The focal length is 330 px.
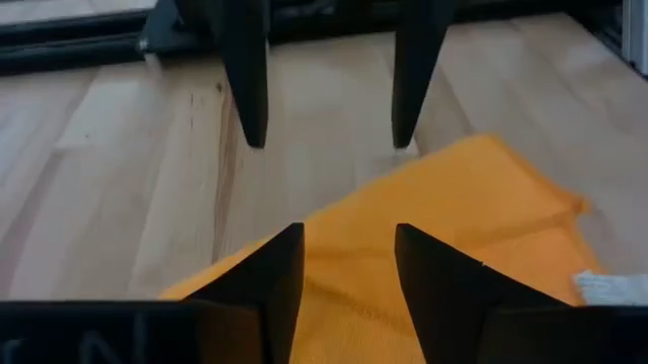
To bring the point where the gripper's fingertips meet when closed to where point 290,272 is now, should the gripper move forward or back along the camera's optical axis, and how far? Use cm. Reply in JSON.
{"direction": "back", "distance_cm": 2.8}

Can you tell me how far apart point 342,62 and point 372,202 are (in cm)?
16.1

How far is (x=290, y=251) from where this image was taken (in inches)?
3.26

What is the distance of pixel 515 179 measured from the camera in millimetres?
198

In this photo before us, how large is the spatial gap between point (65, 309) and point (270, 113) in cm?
24.0

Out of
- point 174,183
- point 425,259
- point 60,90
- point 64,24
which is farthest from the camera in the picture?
point 64,24

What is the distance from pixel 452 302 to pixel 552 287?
0.412ft

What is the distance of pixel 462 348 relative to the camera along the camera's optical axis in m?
0.068

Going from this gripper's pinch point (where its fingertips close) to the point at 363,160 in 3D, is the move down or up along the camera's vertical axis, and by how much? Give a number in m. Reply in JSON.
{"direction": "up", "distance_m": 0.036}

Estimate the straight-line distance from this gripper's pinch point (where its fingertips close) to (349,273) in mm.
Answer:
69

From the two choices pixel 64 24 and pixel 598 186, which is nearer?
pixel 598 186

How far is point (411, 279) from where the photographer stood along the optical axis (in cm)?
9.3

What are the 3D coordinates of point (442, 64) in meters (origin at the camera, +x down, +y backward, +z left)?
(-0.107, -0.290, -0.103)

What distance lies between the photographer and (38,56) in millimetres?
314

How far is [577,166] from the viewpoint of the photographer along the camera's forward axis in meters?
0.212

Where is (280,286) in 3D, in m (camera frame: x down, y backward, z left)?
(0.023, -0.073, 0.010)

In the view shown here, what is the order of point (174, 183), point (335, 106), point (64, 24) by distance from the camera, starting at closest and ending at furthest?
point (174, 183) < point (335, 106) < point (64, 24)

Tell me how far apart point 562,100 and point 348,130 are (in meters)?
0.168

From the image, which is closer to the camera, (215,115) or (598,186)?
(598,186)

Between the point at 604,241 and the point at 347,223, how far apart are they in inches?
5.61

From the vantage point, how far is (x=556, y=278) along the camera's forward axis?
16.4cm

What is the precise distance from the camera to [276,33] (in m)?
0.317

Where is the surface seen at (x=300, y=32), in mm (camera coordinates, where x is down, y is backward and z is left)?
(-150, -323, 26)

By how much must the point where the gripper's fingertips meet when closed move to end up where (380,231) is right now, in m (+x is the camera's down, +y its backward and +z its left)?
(0.007, -0.077, -0.020)

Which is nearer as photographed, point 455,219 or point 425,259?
point 425,259

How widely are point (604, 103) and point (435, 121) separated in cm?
13.0

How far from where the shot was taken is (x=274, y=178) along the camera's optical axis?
222 mm
